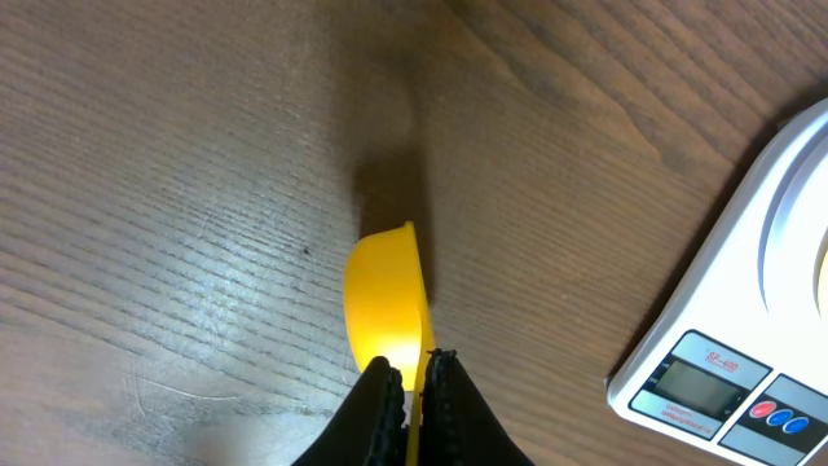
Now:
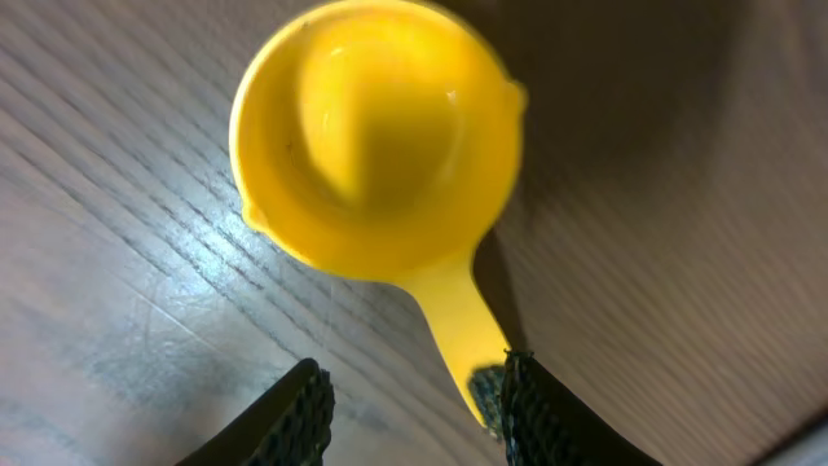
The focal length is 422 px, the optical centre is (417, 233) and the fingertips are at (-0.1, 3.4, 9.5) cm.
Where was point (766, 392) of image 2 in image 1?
[606, 302]
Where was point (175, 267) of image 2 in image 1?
[144, 347]
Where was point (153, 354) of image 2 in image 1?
[149, 412]
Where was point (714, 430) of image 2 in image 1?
[582, 342]
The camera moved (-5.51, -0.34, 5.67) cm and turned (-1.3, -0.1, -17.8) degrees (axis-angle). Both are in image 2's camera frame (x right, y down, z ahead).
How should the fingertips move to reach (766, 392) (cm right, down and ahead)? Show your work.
Match in image 1: (606, 302)
Lens distortion: small
With the camera's turn undone = (606, 302) rotated by (1.3, 0.1, 17.8) degrees = (577, 347)
Disparity in x = 577 - 766 = -189 px
Pixels from centre = 577 - 417 = 160 px
Depth = (focal length * move right - pixels from centre * move ahead) / disparity = (422 * (-5.51) - 160 * 5.67) / (-189) = (-2325.22 - 907.2) / (-189) = -3232.42 / (-189) = 17.1 cm
Right of the camera ≈ 14.4 cm
Down from the camera ≈ 6.5 cm
From the fingertips = (right, down, depth) - fingertips = (14.4, 6.5, 17.1) - (-0.1, 3.4, 9.5) = (14.5, 3.1, 7.6) cm
Is that point where the fingertips would close? no
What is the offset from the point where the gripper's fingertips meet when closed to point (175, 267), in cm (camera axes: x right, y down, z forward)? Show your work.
Match in image 1: (144, 347)
Lens distortion: small
With the camera's turn undone = (144, 347) rotated by (1.3, 0.1, 17.8) degrees = (126, 249)
Disparity in x = 126 - 175 = -49 px
Pixels from centre = 126 - 417 = -291 px
Depth = (focal length * move right - pixels from centre * move ahead) / disparity = (422 * (-5.51) - (-291) * 5.67) / (-49) = (-2325.22 - (-1649.97)) / (-49) = -675.25 / (-49) = 13.8 cm
Right of the camera = (x - centre x) * depth / focal length = (175 - 417) * 13.8 / 422 = -7.9 cm
Down from the camera = (y - centre y) * depth / focal length = (267 - 233) * 13.8 / 422 = 1.1 cm
From the fingertips = (right, down, depth) - fingertips = (-7.9, 1.1, 13.8) - (-0.1, 3.4, 9.5) = (-7.8, -2.3, 4.3) cm
Is that point where the fingertips would close? no
